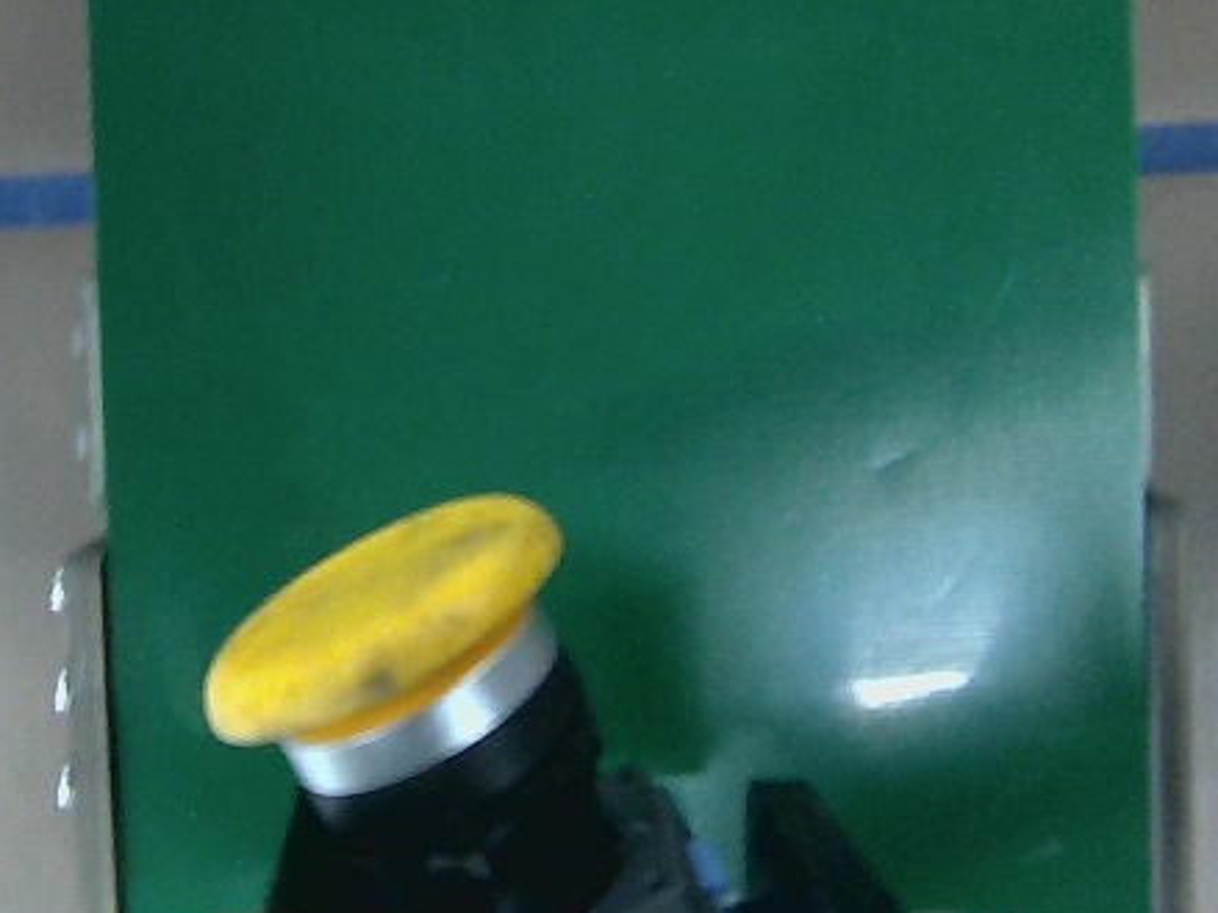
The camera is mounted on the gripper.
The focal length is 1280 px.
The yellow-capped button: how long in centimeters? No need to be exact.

4 centimetres

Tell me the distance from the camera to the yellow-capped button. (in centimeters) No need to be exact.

13 centimetres

